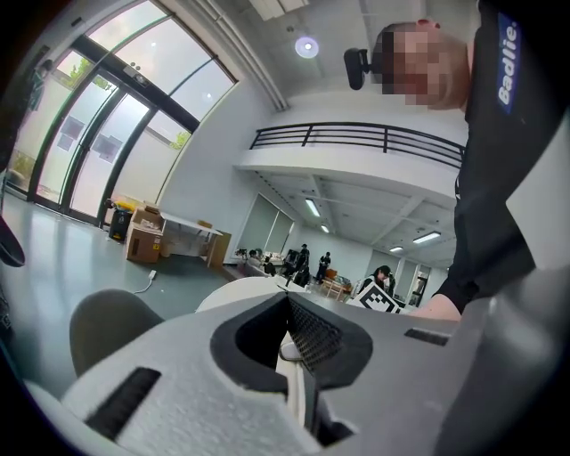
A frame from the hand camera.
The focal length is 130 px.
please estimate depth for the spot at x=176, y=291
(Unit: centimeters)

128.4

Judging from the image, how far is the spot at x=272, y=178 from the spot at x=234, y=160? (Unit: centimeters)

112.0

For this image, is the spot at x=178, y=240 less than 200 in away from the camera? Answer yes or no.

yes

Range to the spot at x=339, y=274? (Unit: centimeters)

504.8

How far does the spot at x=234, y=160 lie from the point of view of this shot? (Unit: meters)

2.894

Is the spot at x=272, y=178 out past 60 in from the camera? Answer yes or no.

yes

